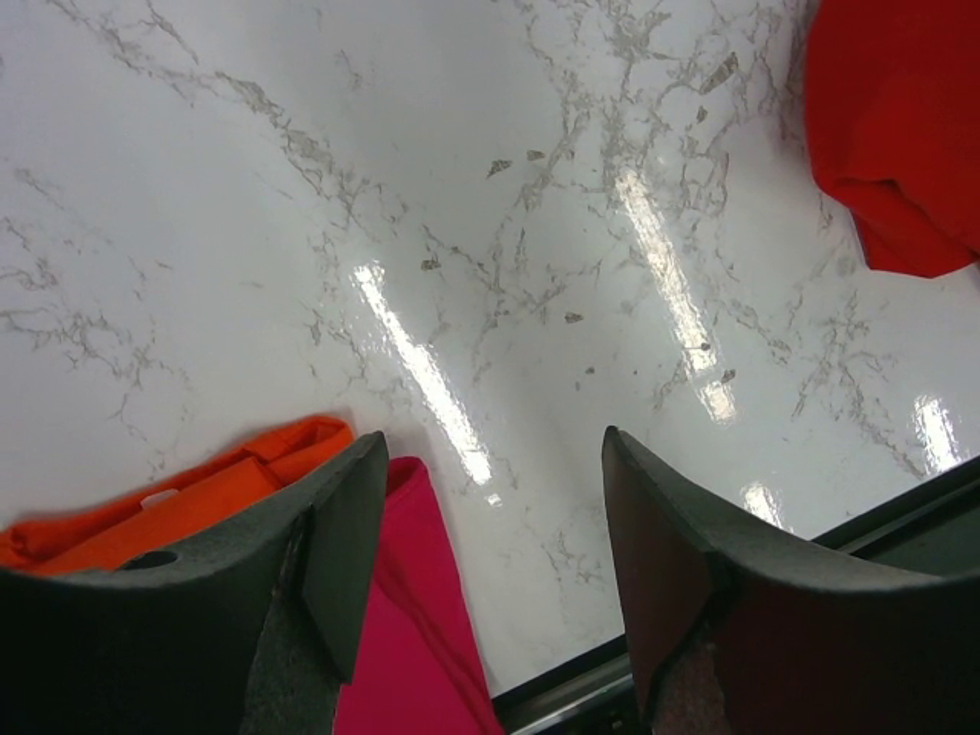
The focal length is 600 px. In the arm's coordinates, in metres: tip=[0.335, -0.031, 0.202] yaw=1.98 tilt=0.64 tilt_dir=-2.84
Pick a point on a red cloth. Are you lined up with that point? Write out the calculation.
Red cloth: at (893, 100)
Where the gripper would land if lowered vertically: (469, 319)
Error right in the image ≈ 0.192 m
Error up in the image ≈ 0.105 m
Image right, in the arm's axes = (cos(yaw), sin(yaw)) = (cos(1.98), sin(1.98)) = (-0.398, 0.917)
Image up, in the arm's axes = (-sin(yaw), cos(yaw)) = (-0.917, -0.398)
Move = error right × image right + error up × image up = 0.192 × (-0.398, 0.917) + 0.105 × (-0.917, -0.398) = (-0.173, 0.134) m
Target = tip + move = (0.335, -0.031) + (-0.173, 0.134) = (0.162, 0.103) m
Length of the move = √((-0.173)² + 0.134²) = 0.219 m
Lined up (within 0.02 m)? 0.219 ≥ 0.02, so no
